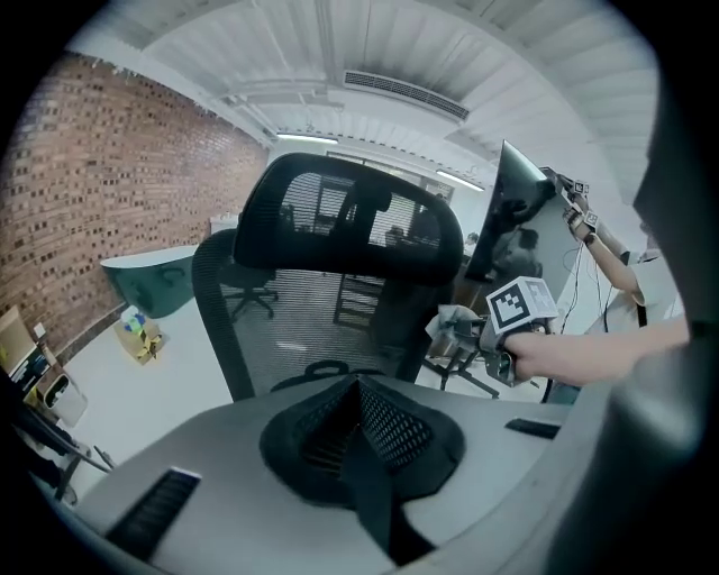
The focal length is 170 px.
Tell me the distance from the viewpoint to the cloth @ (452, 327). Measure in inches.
13.5in
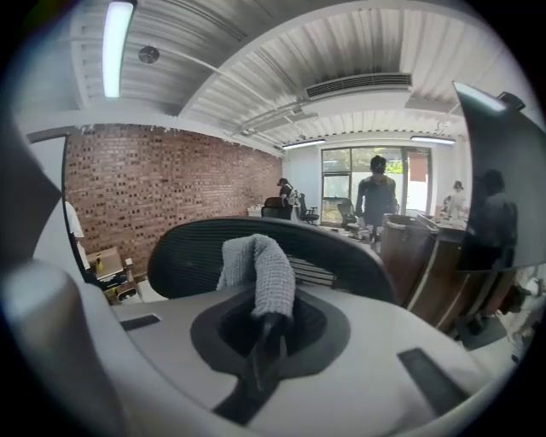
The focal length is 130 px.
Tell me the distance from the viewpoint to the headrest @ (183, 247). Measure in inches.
5.9in
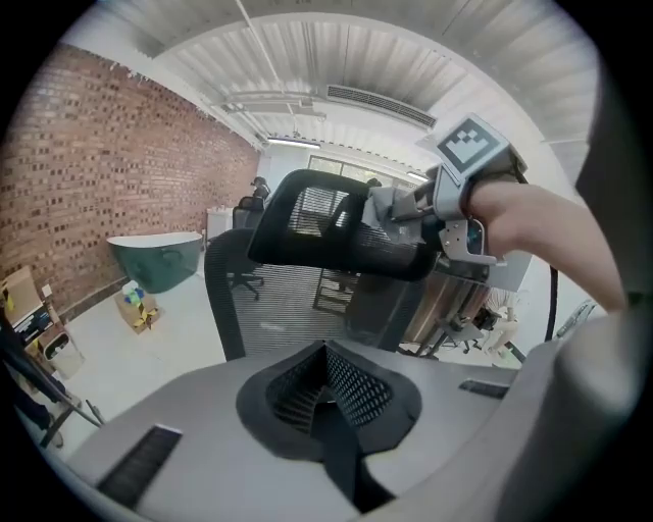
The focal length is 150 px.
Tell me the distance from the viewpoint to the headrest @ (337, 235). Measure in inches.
9.5in
